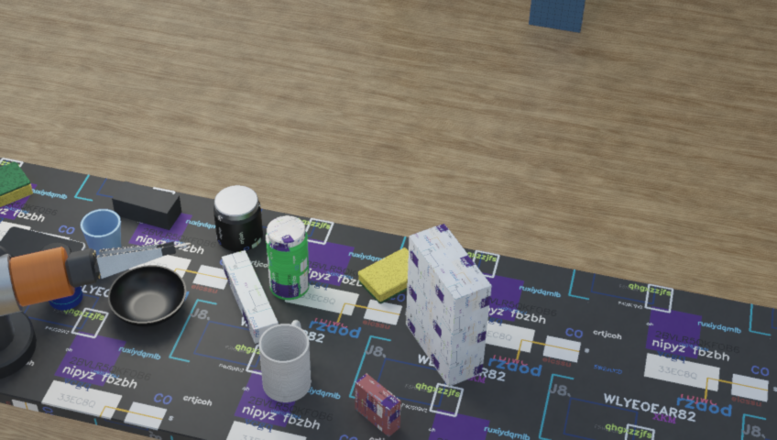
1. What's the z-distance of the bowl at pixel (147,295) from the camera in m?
about 2.23 m
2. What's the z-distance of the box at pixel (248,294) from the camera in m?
about 2.19 m
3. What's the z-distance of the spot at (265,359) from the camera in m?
about 2.02 m
